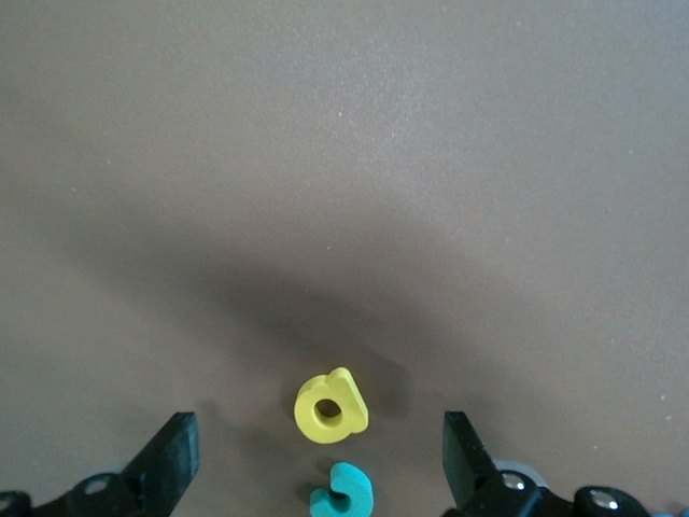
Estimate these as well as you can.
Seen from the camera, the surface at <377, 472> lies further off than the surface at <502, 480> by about 6.5 cm.
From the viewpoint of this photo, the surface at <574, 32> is 13.9 cm away.
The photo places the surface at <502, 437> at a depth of 16.6 cm.
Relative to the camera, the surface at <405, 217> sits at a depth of 15.0 cm.
